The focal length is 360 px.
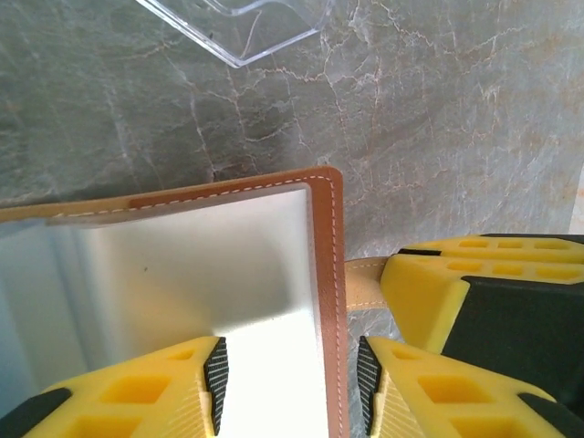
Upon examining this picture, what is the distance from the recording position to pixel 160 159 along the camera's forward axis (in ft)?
0.31

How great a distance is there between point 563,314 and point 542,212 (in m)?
0.35

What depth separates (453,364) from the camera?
0.07m

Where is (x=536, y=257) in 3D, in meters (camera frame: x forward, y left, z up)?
(0.120, -0.084, -0.013)

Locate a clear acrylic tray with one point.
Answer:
(255, 27)

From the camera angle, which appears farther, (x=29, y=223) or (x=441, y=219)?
(x=441, y=219)

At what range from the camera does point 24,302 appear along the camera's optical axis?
0.252 ft

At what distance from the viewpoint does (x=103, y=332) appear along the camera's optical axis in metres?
0.08

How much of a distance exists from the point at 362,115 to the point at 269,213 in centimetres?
7.8

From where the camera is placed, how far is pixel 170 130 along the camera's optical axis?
0.10m

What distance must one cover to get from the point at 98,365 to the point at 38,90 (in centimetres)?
6.3

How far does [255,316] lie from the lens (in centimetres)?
9.9

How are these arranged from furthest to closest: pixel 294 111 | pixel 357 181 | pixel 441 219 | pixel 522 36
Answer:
pixel 522 36, pixel 441 219, pixel 357 181, pixel 294 111

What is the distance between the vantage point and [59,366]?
0.08 metres

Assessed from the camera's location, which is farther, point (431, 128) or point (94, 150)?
point (431, 128)

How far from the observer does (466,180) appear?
23.0 cm

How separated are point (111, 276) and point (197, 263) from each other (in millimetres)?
19

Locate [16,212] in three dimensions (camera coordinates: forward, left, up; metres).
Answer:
(0.076, 0.058, 0.002)
